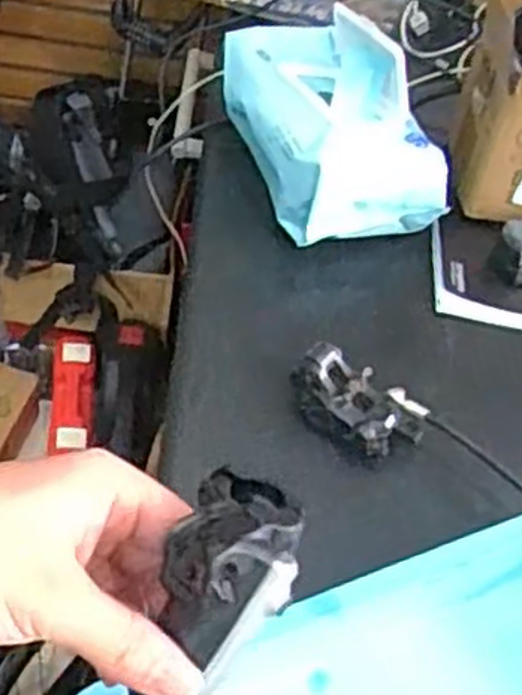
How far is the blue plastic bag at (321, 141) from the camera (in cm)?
67.4
